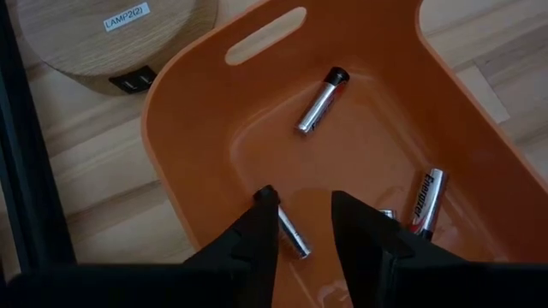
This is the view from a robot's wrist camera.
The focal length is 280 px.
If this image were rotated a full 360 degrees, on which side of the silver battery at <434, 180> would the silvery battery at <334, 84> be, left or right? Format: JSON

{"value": "left"}

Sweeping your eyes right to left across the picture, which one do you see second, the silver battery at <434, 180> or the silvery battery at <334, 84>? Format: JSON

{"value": "the silvery battery"}

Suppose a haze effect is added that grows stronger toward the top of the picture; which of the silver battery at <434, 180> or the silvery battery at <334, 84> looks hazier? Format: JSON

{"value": "the silvery battery"}

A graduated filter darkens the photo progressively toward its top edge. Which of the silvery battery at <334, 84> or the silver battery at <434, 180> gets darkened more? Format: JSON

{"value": "the silvery battery"}

